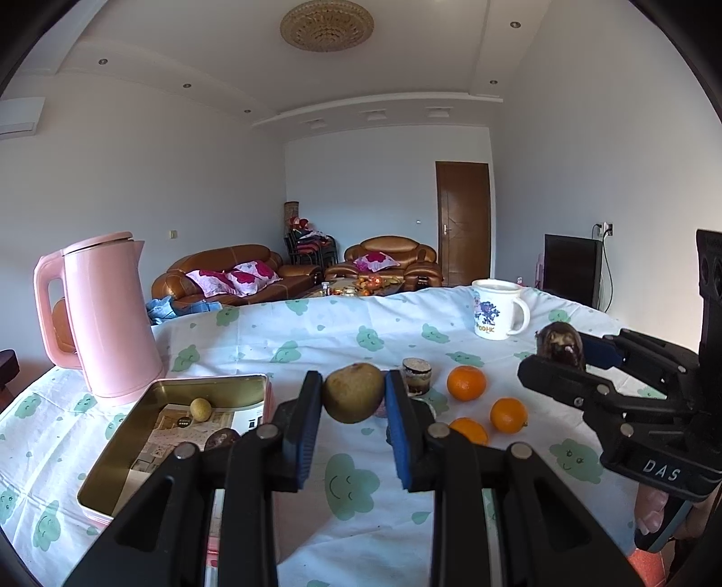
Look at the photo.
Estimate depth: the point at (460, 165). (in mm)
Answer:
approx. 3788 mm
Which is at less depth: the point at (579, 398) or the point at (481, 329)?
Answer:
the point at (579, 398)
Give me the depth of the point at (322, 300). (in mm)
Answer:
approx. 514 mm
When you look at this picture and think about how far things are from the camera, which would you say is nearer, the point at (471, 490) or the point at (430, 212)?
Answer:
the point at (471, 490)
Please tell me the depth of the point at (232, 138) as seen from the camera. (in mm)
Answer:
approx. 3028 mm
